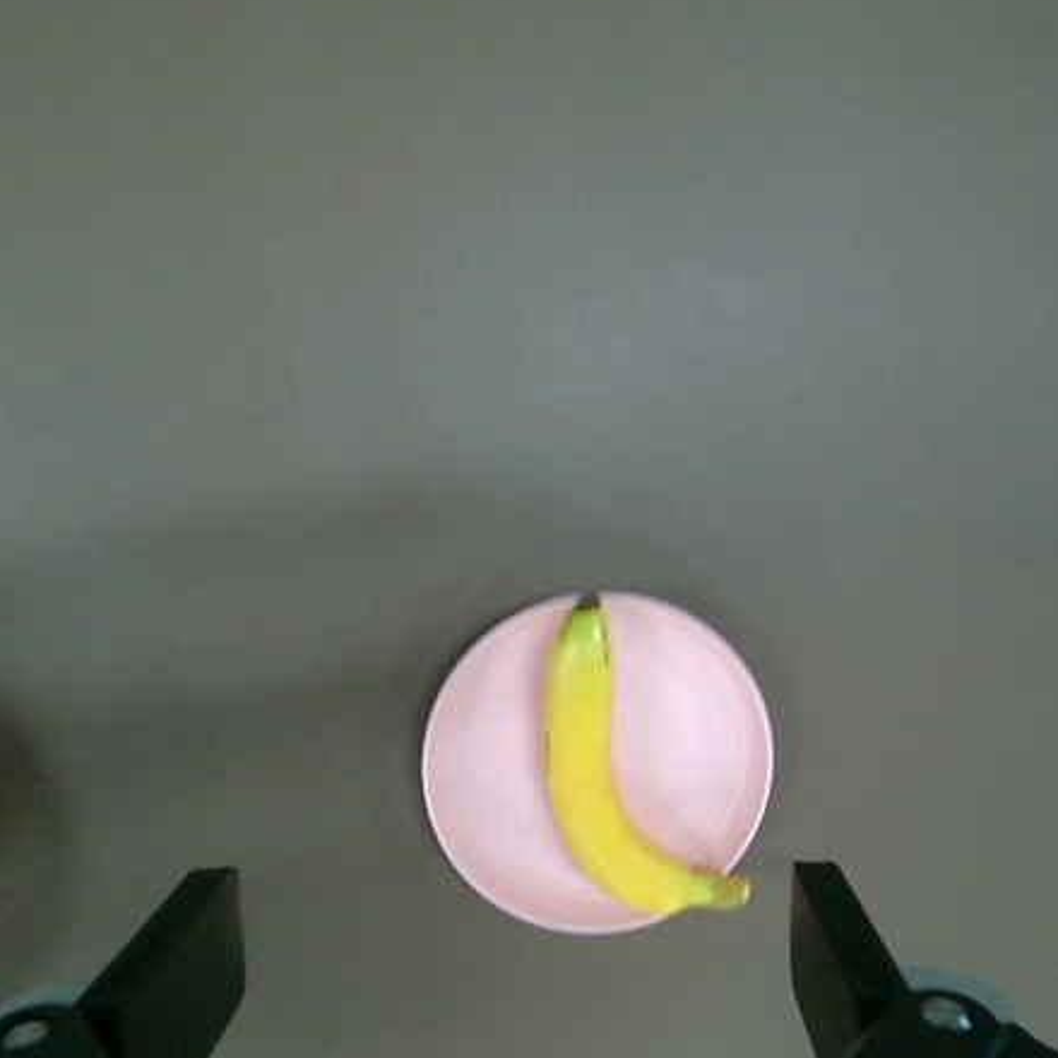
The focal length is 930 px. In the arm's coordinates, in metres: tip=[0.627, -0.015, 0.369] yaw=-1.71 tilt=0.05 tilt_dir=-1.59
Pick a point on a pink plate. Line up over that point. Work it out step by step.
Pink plate: at (693, 720)
Where the gripper would land: (521, 576)
Error right in the picture ~ 0.099 m
Error up in the picture ~ -0.086 m
Picture right, in the arm's axes = (cos(yaw), sin(yaw)) = (cos(-1.71), sin(-1.71)) = (-0.139, -0.990)
Picture up, in the arm's axes = (-sin(yaw), cos(yaw)) = (0.990, -0.139)
Move = error right * picture right + error up * picture up = 0.099 * (-0.139, -0.990) + (-0.086) * (0.990, -0.139) = (-0.099, -0.086) m
New position = tip + move = (0.627, -0.015) + (-0.099, -0.086) = (0.528, -0.101) m
Length of the move = sqrt((-0.099)**2 + (-0.086)**2) = 0.131 m
Lined up before the move (within 0.02 m)? 0.131 >= 0.02, so no
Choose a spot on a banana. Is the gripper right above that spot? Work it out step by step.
Banana: at (623, 862)
Where the gripper would land: (521, 576)
Error right in the picture ~ 0.054 m
Error up in the picture ~ -0.156 m
Picture right, in the arm's axes = (cos(yaw), sin(yaw)) = (cos(-1.71), sin(-1.71)) = (-0.139, -0.990)
Picture up, in the arm's axes = (-sin(yaw), cos(yaw)) = (0.990, -0.139)
Move = error right * picture right + error up * picture up = 0.054 * (-0.139, -0.990) + (-0.156) * (0.990, -0.139) = (-0.162, -0.032) m
New position = tip + move = (0.627, -0.015) + (-0.162, -0.032) = (0.465, -0.047) m
Length of the move = sqrt((-0.162)**2 + (-0.032)**2) = 0.165 m
Lined up (within 0.02 m)? 0.165 >= 0.02, so no
